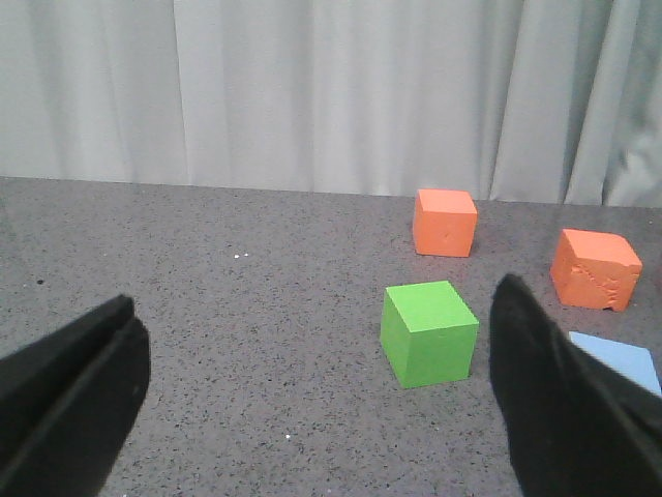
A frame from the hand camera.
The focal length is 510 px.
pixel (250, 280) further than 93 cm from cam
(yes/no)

No

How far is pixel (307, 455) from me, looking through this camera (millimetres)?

Around 370 mm

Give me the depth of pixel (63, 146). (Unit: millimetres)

Around 734 mm

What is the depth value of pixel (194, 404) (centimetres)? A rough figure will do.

Around 41 cm

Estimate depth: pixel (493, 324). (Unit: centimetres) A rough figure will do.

Around 10 cm

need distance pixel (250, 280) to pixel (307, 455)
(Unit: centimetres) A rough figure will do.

Around 22 cm

